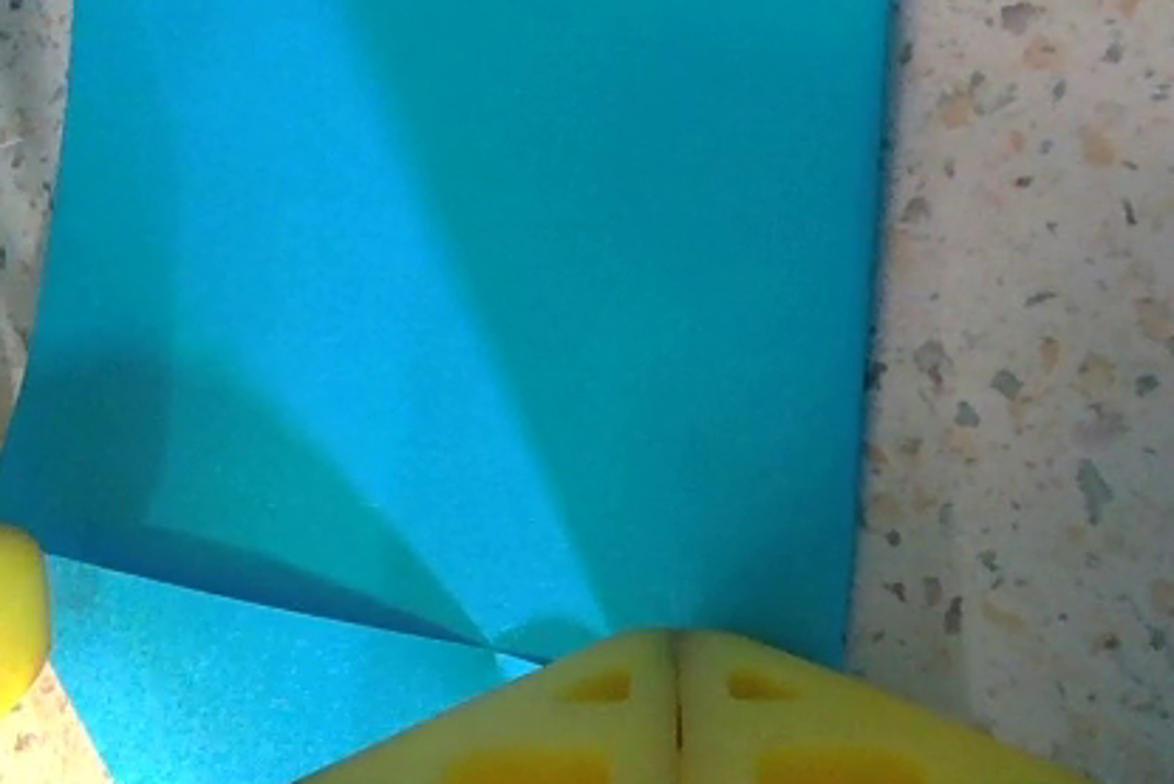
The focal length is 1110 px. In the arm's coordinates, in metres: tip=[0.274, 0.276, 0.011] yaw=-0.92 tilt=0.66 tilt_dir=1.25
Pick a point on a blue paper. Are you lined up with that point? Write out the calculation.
Blue paper: at (465, 250)
Going straight down, the gripper lands at: (693, 681)
Offset right in the image: about -0.022 m
Offset up in the image: about 0.038 m
Image right, in the arm's axes = (cos(yaw), sin(yaw)) = (cos(-0.92), sin(-0.92)) = (0.606, -0.796)
Image up, in the arm's axes = (-sin(yaw), cos(yaw)) = (0.796, 0.606)
Move = offset right * image right + offset up * image up = -0.022 * (0.606, -0.796) + 0.038 * (0.796, 0.606) = (0.017, 0.041) m
Goal = tip + move = (0.274, 0.276) + (0.017, 0.041) = (0.291, 0.317) m
Distance to move = sqrt(0.017^2 + 0.041^2) = 0.044 m
Lined up (within 0.02 m)? 0.044 >= 0.02, so no
